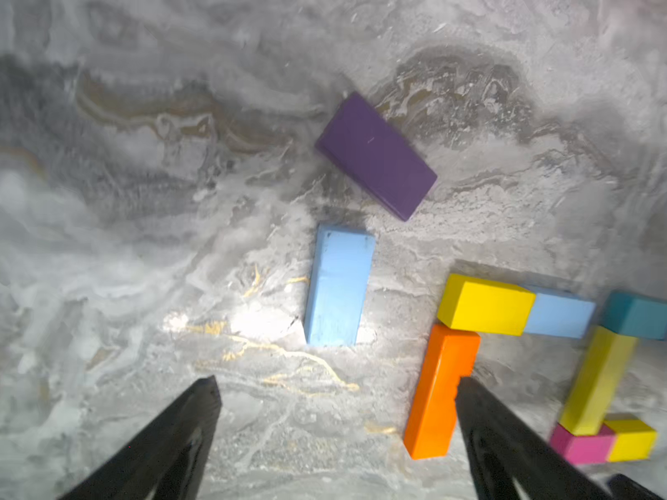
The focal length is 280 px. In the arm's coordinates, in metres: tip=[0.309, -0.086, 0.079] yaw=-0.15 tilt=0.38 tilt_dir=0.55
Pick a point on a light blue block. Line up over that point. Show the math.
Light blue block: pixel (345, 247)
Where the gripper would land: (306, 312)
Error right in the image ≈ 0.020 m
Error up in the image ≈ 0.033 m
Image right, in the arm's axes = (cos(yaw), sin(yaw)) = (cos(-0.15), sin(-0.15)) = (0.989, -0.149)
Image up, in the arm's axes = (-sin(yaw), cos(yaw)) = (0.149, 0.989)
Move = error right × image right + error up × image up = 0.020 × (0.989, -0.149) + 0.033 × (0.149, 0.989) = (0.025, 0.030) m
Target = tip + move = (0.309, -0.086) + (0.025, 0.030) = (0.334, -0.056) m
Length of the move = √(0.025² + 0.030²) = 0.039 m
Lined up before the move (within 0.02 m)? 0.039 ≥ 0.02, so no
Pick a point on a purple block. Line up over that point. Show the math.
Purple block: pixel (362, 144)
Where the gripper would land: (306, 312)
Error right in the image ≈ 0.027 m
Error up in the image ≈ 0.081 m
Image right, in the arm's axes = (cos(yaw), sin(yaw)) = (cos(-0.15), sin(-0.15)) = (0.989, -0.149)
Image up, in the arm's axes = (-sin(yaw), cos(yaw)) = (0.149, 0.989)
Move = error right × image right + error up × image up = 0.027 × (0.989, -0.149) + 0.081 × (0.149, 0.989) = (0.039, 0.076) m
Target = tip + move = (0.309, -0.086) + (0.039, 0.076) = (0.348, -0.010) m
Length of the move = √(0.039² + 0.076²) = 0.085 m
Lined up before the move (within 0.02 m)? 0.085 ≥ 0.02, so no
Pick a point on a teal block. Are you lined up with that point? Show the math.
Teal block: pixel (640, 316)
Where the gripper would land: (306, 312)
Error right in the image ≈ 0.281 m
Error up in the image ≈ -0.045 m
Image right, in the arm's axes = (cos(yaw), sin(yaw)) = (cos(-0.15), sin(-0.15)) = (0.989, -0.149)
Image up, in the arm's axes = (-sin(yaw), cos(yaw)) = (0.149, 0.989)
Move = error right × image right + error up × image up = 0.281 × (0.989, -0.149) + (-0.045) × (0.149, 0.989) = (0.271, -0.086) m
Target = tip + move = (0.309, -0.086) + (0.271, -0.086) = (0.580, -0.172) m
Length of the move = √(0.271² + (-0.086)²) = 0.284 m
Lined up (within 0.02 m)? 0.284 ≥ 0.02, so no
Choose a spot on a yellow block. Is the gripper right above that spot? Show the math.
Yellow block: pixel (487, 306)
Where the gripper would land: (306, 312)
Error right in the image ≈ 0.116 m
Error up in the image ≈ -0.011 m (measured in the arm's xy plane; from this camera angle, the point appears above the landing spot)
Image right, in the arm's axes = (cos(yaw), sin(yaw)) = (cos(-0.15), sin(-0.15)) = (0.989, -0.149)
Image up, in the arm's axes = (-sin(yaw), cos(yaw)) = (0.149, 0.989)
Move = error right × image right + error up × image up = 0.116 × (0.989, -0.149) + (-0.011) × (0.149, 0.989) = (0.113, -0.028) m
Target = tip + move = (0.309, -0.086) + (0.113, -0.028) = (0.422, -0.114) m
Length of the move = √(0.113² + (-0.028)²) = 0.116 m
Lined up (within 0.02 m)? 0.116 ≥ 0.02, so no
